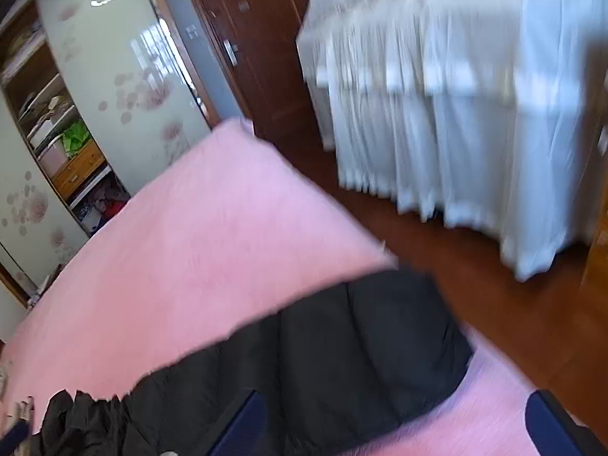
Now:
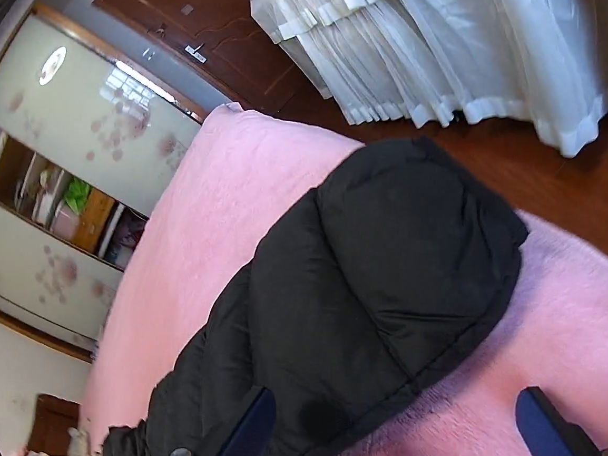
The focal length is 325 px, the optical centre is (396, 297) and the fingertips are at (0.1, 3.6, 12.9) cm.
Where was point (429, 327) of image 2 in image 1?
[413, 392]
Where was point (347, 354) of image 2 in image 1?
[364, 396]
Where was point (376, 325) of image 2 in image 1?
[383, 385]
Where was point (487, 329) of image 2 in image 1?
[441, 401]
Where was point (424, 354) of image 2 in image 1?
[408, 406]
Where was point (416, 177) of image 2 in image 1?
[423, 305]
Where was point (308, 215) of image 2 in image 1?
[341, 300]
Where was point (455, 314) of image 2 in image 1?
[428, 388]
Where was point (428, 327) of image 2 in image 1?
[413, 392]
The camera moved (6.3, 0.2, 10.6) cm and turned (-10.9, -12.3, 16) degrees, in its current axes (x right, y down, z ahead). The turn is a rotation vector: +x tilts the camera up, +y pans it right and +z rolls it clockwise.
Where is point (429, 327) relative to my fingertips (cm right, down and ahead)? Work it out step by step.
Same point in image 1: (413, 392)
Lens distortion: small
Without the rotation = (413, 392) rotated by (10.9, 12.3, -16) degrees = (500, 313)
Shift in x = 500 − 429 = 71 px
Pixels from centre = 500 − 396 = 104 px
Depth = (focal length × move right − pixels from centre × move ahead) ÷ shift = (325 × 6.3 − 104 × 10.6) ÷ 71 = (2047.5 − 1102.4) ÷ 71 = 945.1 ÷ 71 = 13.3 cm
Right of the camera = (x − centre x) × depth ÷ focal length = (429 − 396) × 13.3 ÷ 325 = 1.4 cm
Down from the camera = (y − centre y) × depth ÷ focal length = (327 − 297) × 13.3 ÷ 325 = 1.2 cm
Offset = (right, down, depth) − fingertips = (1.4, 1.2, 13.3) − (0.1, 3.6, 12.9) = (1.3, -2.4, 0.4) cm
Between the fingers? no
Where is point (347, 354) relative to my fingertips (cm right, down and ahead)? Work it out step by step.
Same point in image 1: (364, 396)
Lens distortion: small
Without the rotation = (364, 396) rotated by (10.9, 12.3, -16) degrees = (453, 328)
Shift in x = 453 − 347 = 106 px
Pixels from centre = 453 − 396 = 57 px
Depth = (focal length × move right − pixels from centre × move ahead) ÷ shift = (325 × 6.3 − 57 × 10.6) ÷ 106 = (2047.5 − 604.2) ÷ 106 = 1443.3 ÷ 106 = 13.6 cm
Right of the camera = (x − centre x) × depth ÷ focal length = (347 − 396) × 13.6 ÷ 325 = -2.1 cm
Down from the camera = (y − centre y) × depth ÷ focal length = (354 − 297) × 13.6 ÷ 325 = 2.4 cm
Offset = (right, down, depth) − fingertips = (-2.1, 2.4, 13.6) − (0.1, 3.6, 12.9) = (-2.2, -1.2, 0.7) cm
Between the fingers? maybe
